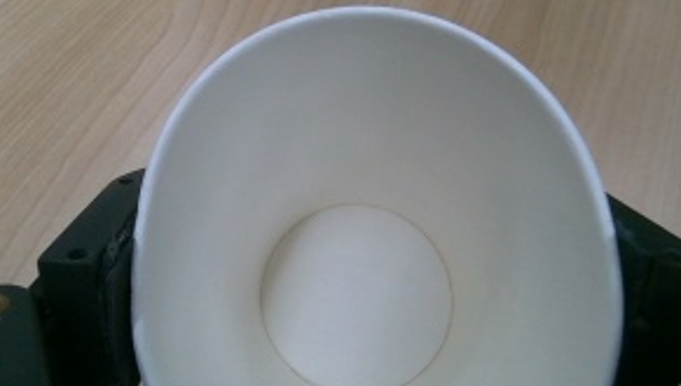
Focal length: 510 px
Prompt: What's the z-distance of the cup @ (375, 251) from the camera? Use a full sentence.
Response: Judging by eye, the cup @ (375, 251) is 12.9cm from the camera.

Prompt: What's the z-distance of the spot at pixel (71, 382) from the camera? Use a full sentence.
Response: Judging by eye, the spot at pixel (71, 382) is 6.9cm from the camera.

Prompt: What's the z-distance of the spot at pixel (211, 26) from the camera? Use a full sentence.
Response: Judging by eye, the spot at pixel (211, 26) is 20.1cm from the camera.

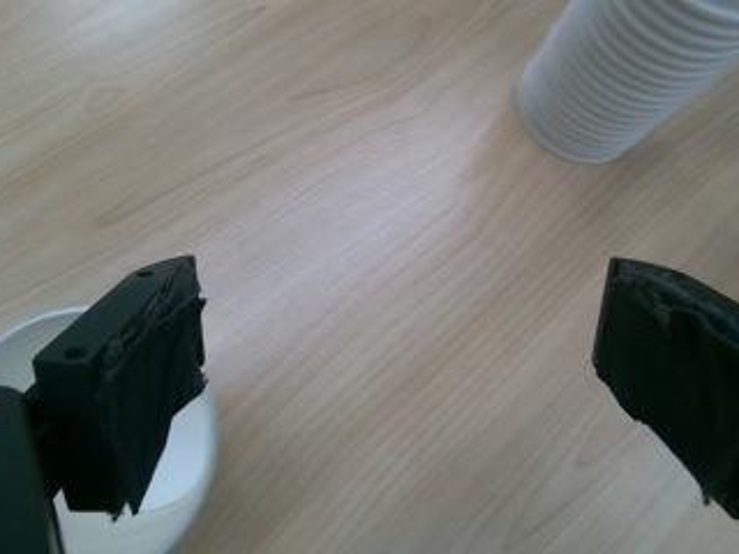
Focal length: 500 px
Prompt: What's the z-distance of the spot at pixel (444, 506) from the camera? Use a full sentence.
Response: Judging by eye, the spot at pixel (444, 506) is 21.3cm from the camera.

Prompt: What's the z-distance of the cup @ (176, 460) from the camera? Use a full sentence.
Response: Judging by eye, the cup @ (176, 460) is 18.3cm from the camera.

Prompt: What's the z-distance of the spot at pixel (195, 241) from the camera? Use a full sentence.
Response: Judging by eye, the spot at pixel (195, 241) is 22.9cm from the camera.

